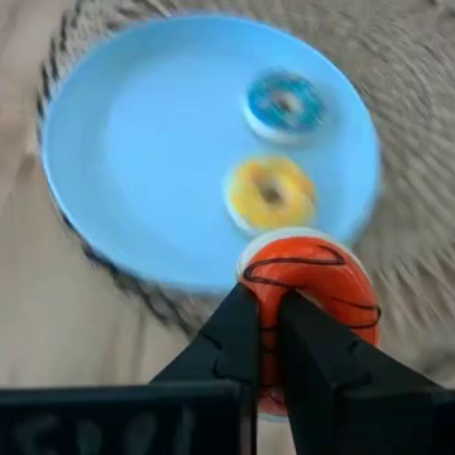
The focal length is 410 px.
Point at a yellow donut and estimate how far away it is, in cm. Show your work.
Location: (271, 187)
Endpoints: (226, 199), (312, 186)
Size in the image = √((312 - 226)² + (199 - 186)²) = 87 px
Physical size ≈ 4.8 cm
Distance from the camera = focal length × physical size / size in the image = 410 × 4.8 / 87 = 22.6 cm
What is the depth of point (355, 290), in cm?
10.1
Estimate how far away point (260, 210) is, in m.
0.22
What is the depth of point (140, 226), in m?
0.22
